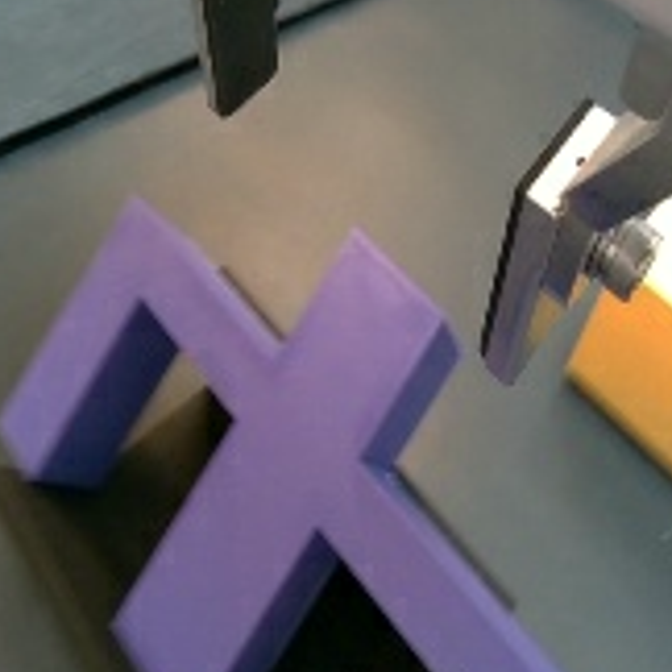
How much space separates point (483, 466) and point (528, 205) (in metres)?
0.155

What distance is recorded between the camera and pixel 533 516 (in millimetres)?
242

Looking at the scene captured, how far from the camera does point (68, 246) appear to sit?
0.277 meters

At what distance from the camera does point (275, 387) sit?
0.164 metres

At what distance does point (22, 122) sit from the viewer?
0.298 m

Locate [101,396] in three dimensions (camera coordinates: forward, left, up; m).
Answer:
(0.191, 0.070, -0.013)

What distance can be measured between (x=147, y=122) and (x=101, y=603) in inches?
8.32

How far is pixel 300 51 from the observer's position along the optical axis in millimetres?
387

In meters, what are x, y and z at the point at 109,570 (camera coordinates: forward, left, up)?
(0.186, 0.065, -0.051)

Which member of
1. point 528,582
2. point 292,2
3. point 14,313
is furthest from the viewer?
point 292,2

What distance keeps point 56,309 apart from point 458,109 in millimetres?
240

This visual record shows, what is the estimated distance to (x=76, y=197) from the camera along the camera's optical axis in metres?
0.293

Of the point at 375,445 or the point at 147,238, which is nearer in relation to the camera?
the point at 375,445

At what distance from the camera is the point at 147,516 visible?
0.210 metres

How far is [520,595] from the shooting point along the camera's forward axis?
0.224 meters

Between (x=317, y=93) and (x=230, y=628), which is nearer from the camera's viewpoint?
(x=230, y=628)

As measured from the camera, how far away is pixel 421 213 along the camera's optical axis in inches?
12.80

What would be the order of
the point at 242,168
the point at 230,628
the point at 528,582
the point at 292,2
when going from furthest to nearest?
the point at 292,2 > the point at 242,168 > the point at 528,582 > the point at 230,628

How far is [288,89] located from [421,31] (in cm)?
11.0

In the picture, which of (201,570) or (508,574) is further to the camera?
(508,574)

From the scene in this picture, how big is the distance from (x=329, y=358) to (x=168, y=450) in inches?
3.51

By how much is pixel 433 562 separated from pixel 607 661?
0.110 m

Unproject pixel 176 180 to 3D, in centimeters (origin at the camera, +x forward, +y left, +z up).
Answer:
(30.9, 7.7, 5.6)
